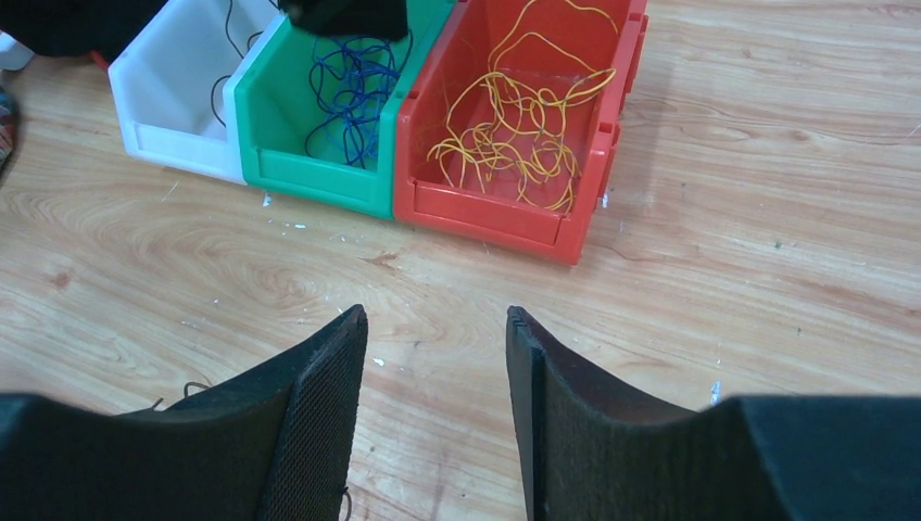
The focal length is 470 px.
**Question:** Should the TCP slide left or right to align with the white bin near x=180, y=54?
**Answer:** It's left for the white bin near x=180, y=54.

